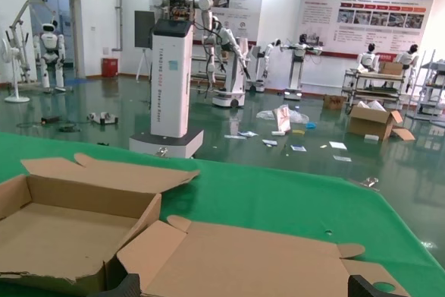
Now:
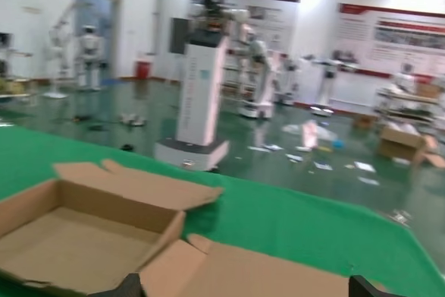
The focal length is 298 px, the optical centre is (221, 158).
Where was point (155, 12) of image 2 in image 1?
[116, 6]
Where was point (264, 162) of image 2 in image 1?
[241, 149]
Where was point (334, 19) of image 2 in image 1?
[298, 3]
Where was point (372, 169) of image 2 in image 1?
[345, 147]
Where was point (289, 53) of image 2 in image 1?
[257, 40]
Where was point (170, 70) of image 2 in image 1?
[138, 65]
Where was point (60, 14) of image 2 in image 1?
[14, 13]
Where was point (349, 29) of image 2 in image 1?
[313, 12]
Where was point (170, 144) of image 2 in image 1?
[144, 139]
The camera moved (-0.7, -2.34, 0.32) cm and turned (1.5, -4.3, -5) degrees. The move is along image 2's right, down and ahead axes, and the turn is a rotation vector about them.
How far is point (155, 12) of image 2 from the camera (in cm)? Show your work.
In image 1: (116, 6)
Lens distortion: small
With the camera's turn undone = (116, 6) rotated by (-1.5, 4.3, 5) degrees = (154, 12)
Shift in x = 154 − 155 = -1 px, too small to triangulate
Depth ≈ 690.0 cm
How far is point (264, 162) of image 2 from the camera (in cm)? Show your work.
In image 1: (241, 149)
Lens distortion: small
With the camera's turn undone = (241, 149) rotated by (-1.5, 4.3, 5) degrees = (264, 160)
Shift in y = 160 − 162 = -2 px, too small to triangulate
Depth ≈ 339.3 cm
